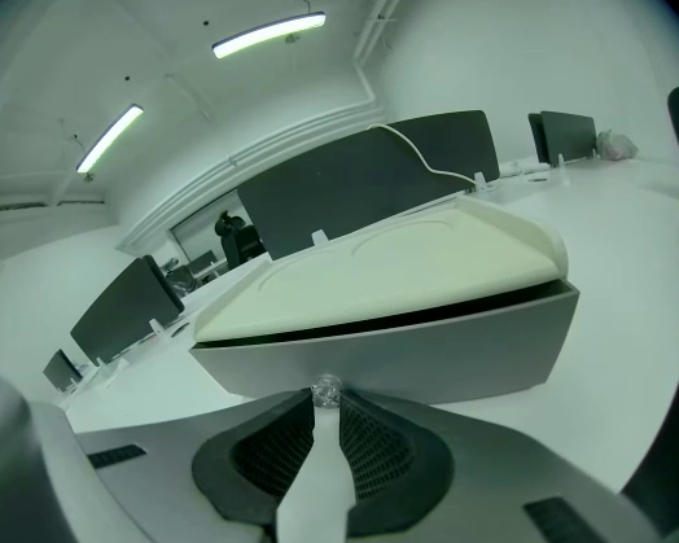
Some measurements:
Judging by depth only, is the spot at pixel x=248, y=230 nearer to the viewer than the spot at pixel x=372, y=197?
Nope.
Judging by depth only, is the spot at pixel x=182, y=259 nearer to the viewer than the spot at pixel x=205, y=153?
Nope.
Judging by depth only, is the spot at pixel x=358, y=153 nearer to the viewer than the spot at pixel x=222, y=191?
Yep.
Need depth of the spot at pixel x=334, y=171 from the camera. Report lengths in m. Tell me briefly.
0.47 m or so.
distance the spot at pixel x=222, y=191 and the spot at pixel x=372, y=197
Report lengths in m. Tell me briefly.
Estimated: 3.56 m.
